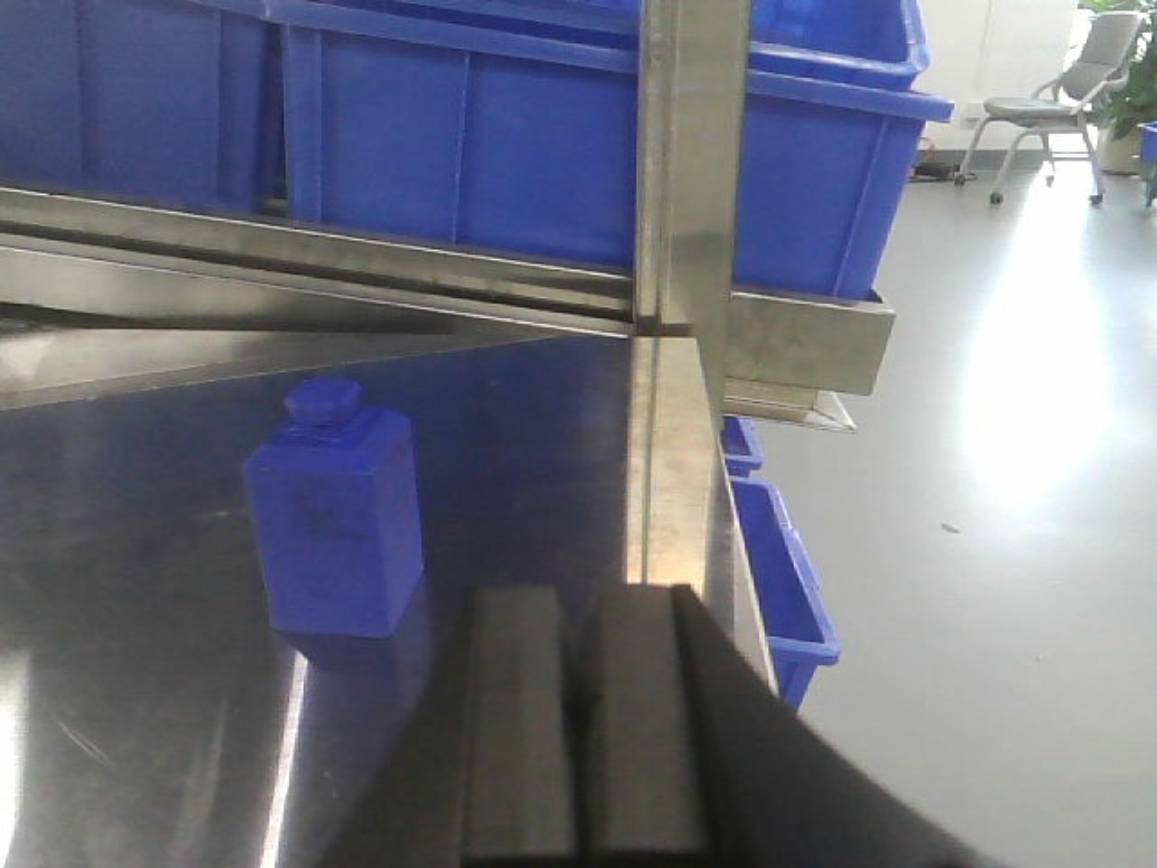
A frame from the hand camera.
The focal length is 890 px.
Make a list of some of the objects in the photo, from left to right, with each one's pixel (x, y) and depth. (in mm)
- blue plastic bin: [165, 102]; 670 mm
- blue rectangular bottle: [335, 514]; 298 mm
- blue plastic bin: [402, 125]; 623 mm
- blue plastic bin: [801, 633]; 953 mm

